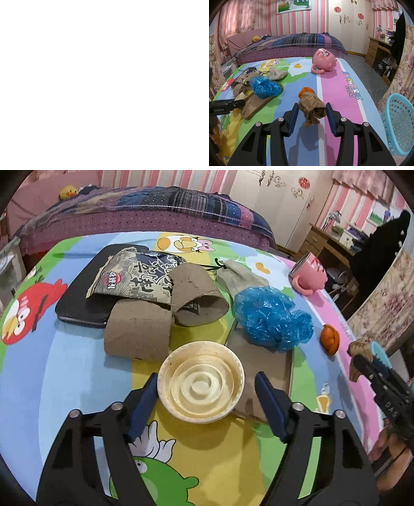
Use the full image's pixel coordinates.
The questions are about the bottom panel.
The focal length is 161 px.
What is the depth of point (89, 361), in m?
0.11
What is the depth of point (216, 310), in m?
0.16
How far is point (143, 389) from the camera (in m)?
0.09
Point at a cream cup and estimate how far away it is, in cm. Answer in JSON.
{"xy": [201, 382], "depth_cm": 10.7}
